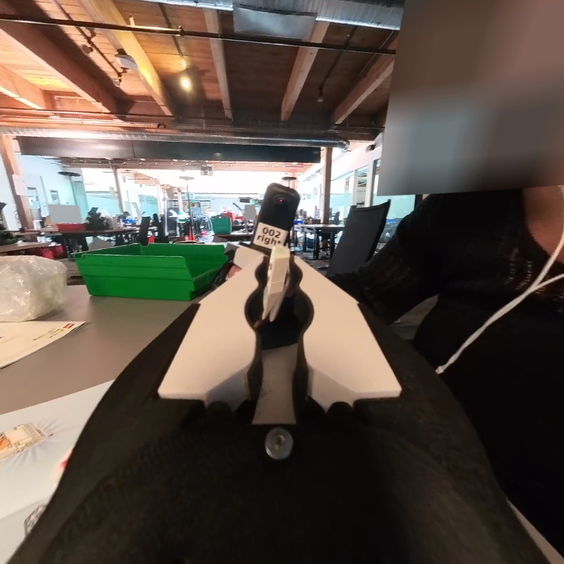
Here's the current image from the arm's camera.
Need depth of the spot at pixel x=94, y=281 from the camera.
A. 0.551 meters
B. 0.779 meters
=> A.
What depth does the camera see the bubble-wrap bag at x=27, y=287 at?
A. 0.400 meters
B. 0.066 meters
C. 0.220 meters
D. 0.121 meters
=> A.
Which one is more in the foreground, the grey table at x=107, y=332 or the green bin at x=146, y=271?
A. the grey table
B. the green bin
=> A.
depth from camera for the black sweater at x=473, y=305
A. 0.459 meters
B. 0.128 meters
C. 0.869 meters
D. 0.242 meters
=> D.
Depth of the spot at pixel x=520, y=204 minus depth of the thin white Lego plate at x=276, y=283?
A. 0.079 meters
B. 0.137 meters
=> A.
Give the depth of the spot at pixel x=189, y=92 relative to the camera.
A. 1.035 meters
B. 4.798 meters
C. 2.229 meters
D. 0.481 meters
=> B.
